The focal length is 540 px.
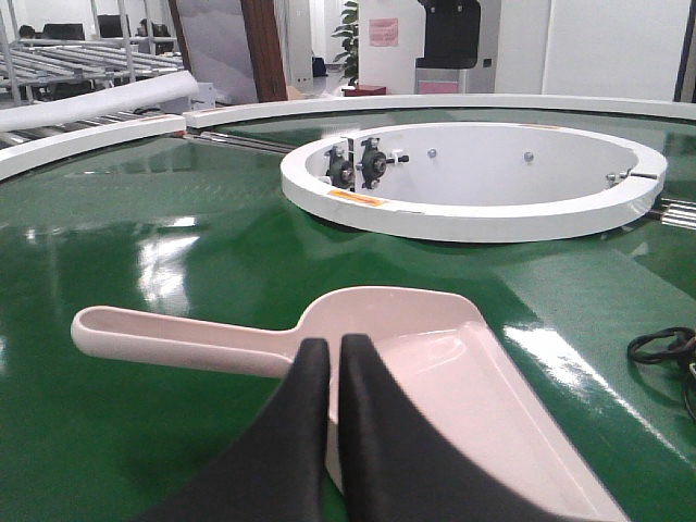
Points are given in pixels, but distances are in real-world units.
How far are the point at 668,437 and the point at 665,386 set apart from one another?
0.184 feet

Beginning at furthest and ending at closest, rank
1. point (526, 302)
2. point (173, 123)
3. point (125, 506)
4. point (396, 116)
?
1. point (396, 116)
2. point (173, 123)
3. point (526, 302)
4. point (125, 506)

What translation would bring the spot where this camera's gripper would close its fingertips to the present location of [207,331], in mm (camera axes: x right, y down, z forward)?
(-70, 23, 181)

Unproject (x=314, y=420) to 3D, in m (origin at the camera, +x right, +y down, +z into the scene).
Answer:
(-0.003, 0.028, 0.083)

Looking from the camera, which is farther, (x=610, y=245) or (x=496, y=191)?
(x=496, y=191)

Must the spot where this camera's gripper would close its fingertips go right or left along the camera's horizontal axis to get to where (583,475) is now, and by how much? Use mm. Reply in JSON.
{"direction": "right", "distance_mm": 140}

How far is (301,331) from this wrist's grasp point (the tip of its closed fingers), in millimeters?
211

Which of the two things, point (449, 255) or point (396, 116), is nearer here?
point (449, 255)

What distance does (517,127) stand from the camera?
1.108 m

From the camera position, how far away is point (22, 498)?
29.9cm

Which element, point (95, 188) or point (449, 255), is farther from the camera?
point (95, 188)

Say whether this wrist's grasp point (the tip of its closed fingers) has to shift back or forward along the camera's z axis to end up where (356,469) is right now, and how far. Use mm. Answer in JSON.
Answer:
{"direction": "back", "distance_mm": 38}

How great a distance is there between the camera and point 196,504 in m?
0.060

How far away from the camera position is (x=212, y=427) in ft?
1.145

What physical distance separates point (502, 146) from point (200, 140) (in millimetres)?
677

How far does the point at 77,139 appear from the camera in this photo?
111.5 centimetres

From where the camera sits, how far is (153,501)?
0.970ft

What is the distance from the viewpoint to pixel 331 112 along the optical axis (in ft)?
5.433

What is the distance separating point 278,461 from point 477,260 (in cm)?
53.6

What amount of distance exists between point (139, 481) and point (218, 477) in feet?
0.927

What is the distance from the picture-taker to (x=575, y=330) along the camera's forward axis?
1.464ft

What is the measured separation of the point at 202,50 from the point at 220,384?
6.420 feet

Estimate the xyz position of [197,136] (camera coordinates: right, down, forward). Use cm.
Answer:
(-32.9, -24.7, 131.6)

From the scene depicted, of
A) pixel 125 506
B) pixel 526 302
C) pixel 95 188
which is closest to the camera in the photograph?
pixel 125 506

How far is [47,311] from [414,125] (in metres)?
0.844

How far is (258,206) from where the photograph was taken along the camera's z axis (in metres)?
0.773

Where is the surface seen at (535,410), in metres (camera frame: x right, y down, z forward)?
(0.133, 0.113, 0.352)
